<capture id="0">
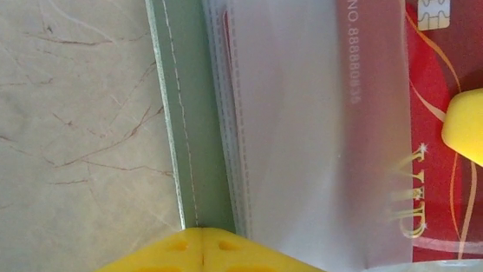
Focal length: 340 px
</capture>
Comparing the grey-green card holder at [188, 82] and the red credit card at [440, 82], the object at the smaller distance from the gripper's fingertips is the grey-green card holder.
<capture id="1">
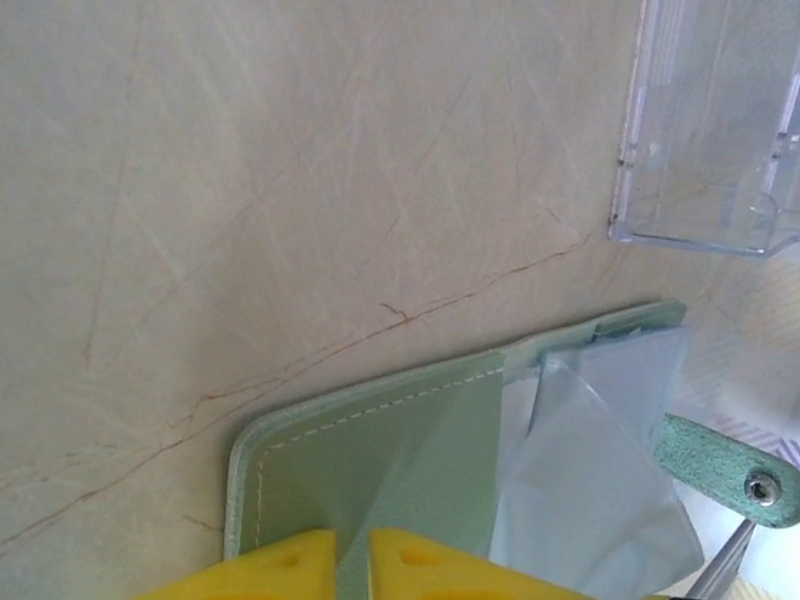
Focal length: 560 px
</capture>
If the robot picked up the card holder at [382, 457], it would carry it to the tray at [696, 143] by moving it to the right in the frame.
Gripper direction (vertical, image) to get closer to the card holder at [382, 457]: up.
